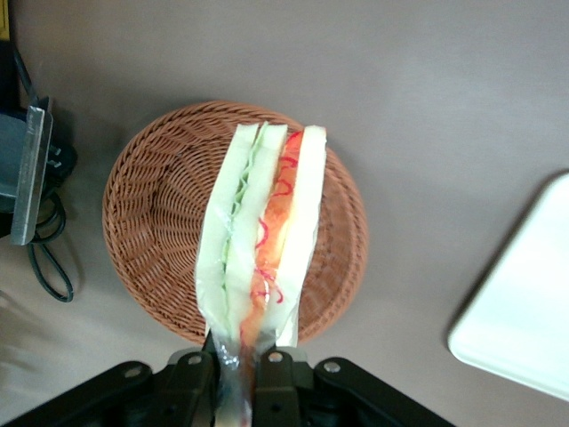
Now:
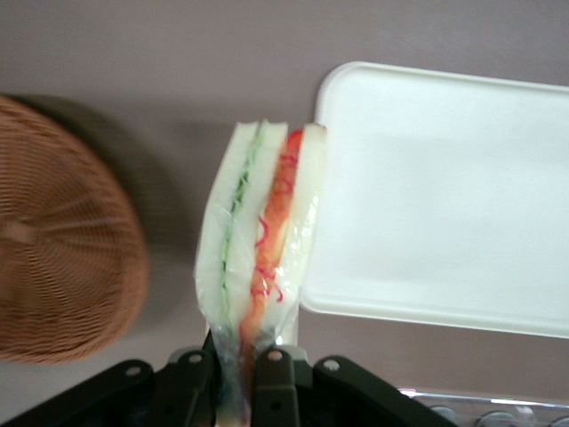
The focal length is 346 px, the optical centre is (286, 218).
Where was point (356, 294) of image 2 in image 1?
[499, 353]
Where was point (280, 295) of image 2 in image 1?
moved
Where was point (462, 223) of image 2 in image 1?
out of view
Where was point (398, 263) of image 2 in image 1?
[548, 337]
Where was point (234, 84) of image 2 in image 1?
[474, 157]
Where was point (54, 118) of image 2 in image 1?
hidden
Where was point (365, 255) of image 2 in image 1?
[522, 323]
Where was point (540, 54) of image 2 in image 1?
out of view
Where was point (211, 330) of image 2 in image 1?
on the gripper
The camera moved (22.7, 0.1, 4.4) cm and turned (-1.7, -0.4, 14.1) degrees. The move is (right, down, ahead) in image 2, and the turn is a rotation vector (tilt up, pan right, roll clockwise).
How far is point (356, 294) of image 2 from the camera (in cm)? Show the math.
In image 1: (499, 353)
Lens distortion: small
Corrected for the turn = (499, 353) rotated by (1.7, 0.4, -14.1) degrees = (526, 286)
Parallax in x = 526 - 356 = 170 px
Pixels from centre = 526 - 286 = 240 px
Depth = (focal length * move right - pixels from centre * move ahead) / parallax = (346 * 22.7 - 240 * 4.4) / 170 = (7854.2 - 1056) / 170 = 6798.2 / 170 = 40.0 cm
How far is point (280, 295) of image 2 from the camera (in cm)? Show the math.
In image 1: it moved, so can't triangulate
Estimated depth ~ 13.1 cm
